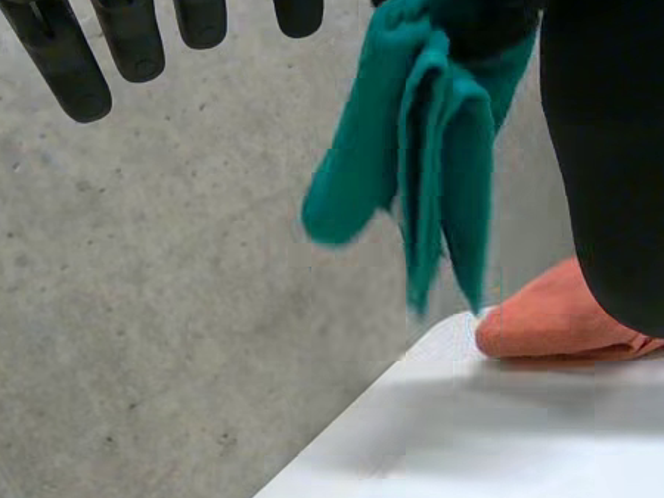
How far does the orange towel @ (x=561, y=324) sit from the point at (x=649, y=466)? No need to be exact. Tell me briefly.
I get 178 mm.
So is the orange towel @ (x=561, y=324) further from the camera than 1000 mm, would you say? Return a boolean.
False
How much farther away does the point at (x=375, y=257) sit than the point at (x=487, y=473)? No need to be exact. Tell me briefly.
It's 401 mm farther away.
Could you figure out which of the point at (x=8, y=400) and the point at (x=531, y=97) is farther away? Tell me briefly.
The more distant is the point at (x=531, y=97).
How far away from the viewer does the point at (x=515, y=338) sit? No need to be exact. Tell me briefly.
626 mm or so.
Could you estimate how far the point at (x=649, y=466) is from the camera? No need to be exact. Tell me briefly.
Its depth is about 413 mm.
Distance of the point at (x=46, y=346) from the lens? No need to be exact. Tell me briefly.
Looks like 559 mm.
Give me the direct distance from the point at (x=531, y=97) to the point at (x=515, y=338). No need to be exact. Tell me briefly.
They're about 893 mm apart.
